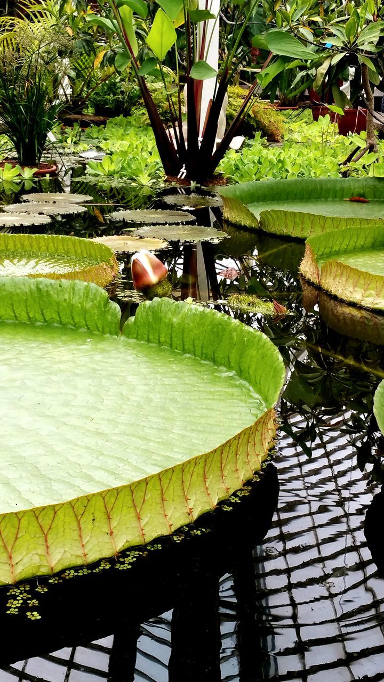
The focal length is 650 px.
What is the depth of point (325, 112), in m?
8.914
